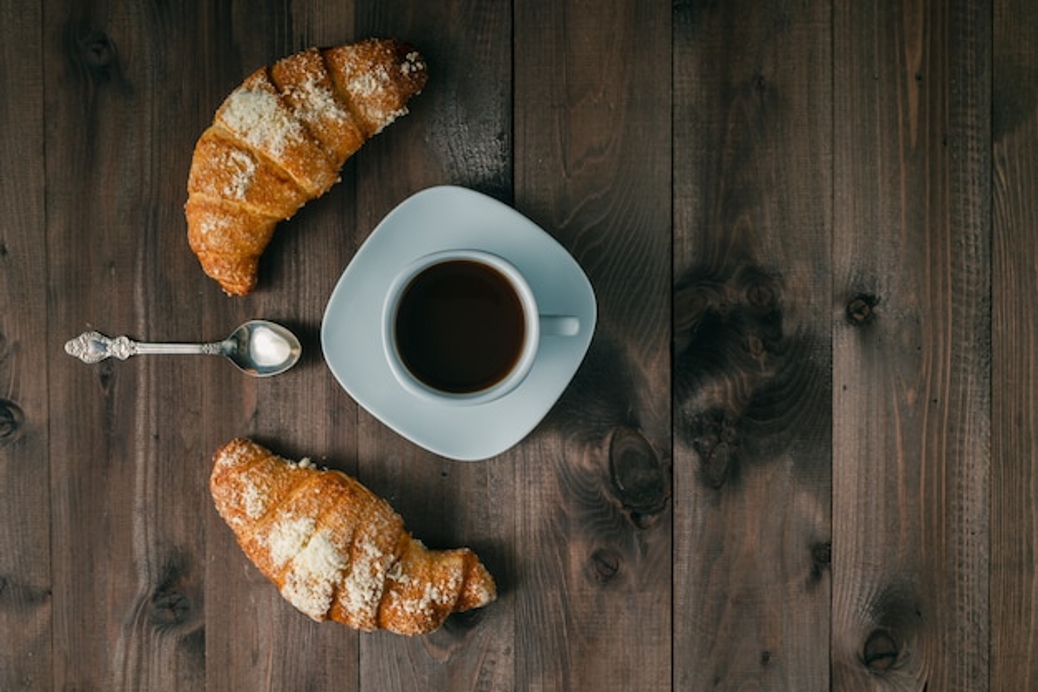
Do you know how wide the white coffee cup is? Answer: Approximately 7.9cm
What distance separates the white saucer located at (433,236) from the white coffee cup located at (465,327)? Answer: Approximately 5.6cm
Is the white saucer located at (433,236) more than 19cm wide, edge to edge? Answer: No
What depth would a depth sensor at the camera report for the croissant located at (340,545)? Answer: Approximately 72.3cm
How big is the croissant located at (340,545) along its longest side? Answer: Approximately 15.9cm
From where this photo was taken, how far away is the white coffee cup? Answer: Approximately 71.0cm
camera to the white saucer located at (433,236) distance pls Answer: Approximately 73.1cm
